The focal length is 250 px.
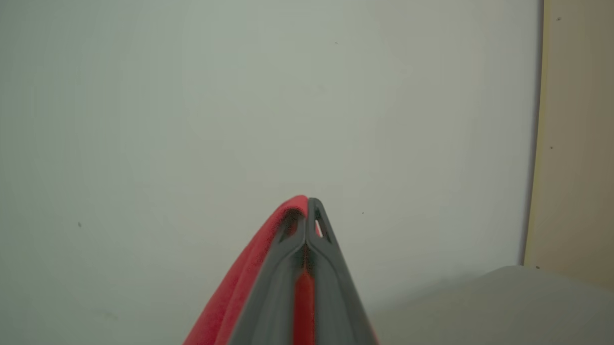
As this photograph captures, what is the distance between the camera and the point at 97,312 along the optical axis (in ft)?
1.24

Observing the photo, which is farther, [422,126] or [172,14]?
[422,126]

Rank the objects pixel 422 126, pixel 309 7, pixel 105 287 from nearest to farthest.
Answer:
pixel 105 287 → pixel 309 7 → pixel 422 126

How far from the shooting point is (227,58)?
45.1 cm

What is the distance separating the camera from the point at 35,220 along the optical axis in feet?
1.14

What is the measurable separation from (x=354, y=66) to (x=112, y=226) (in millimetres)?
549

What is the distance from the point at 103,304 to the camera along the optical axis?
0.38m

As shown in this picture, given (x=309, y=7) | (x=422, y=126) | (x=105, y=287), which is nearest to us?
(x=105, y=287)

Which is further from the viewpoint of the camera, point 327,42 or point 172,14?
point 327,42

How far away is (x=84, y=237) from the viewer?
0.37 meters

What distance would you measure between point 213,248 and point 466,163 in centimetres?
70.6

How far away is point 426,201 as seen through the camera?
2.128 feet

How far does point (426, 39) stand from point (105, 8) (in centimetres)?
65.0

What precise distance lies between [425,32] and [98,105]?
27.48 inches

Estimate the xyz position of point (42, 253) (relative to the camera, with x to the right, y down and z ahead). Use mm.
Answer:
(-409, 125, 352)

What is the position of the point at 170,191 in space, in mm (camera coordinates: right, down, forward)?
(-238, 34, 420)

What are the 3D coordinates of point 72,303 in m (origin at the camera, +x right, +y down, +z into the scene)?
(-0.381, 0.211, 0.366)

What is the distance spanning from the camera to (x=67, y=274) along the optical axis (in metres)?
0.36

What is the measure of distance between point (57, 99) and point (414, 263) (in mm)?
799

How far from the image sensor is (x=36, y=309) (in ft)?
1.14

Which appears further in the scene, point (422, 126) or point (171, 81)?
point (422, 126)

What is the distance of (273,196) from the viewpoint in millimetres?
488

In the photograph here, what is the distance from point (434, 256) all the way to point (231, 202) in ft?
1.86
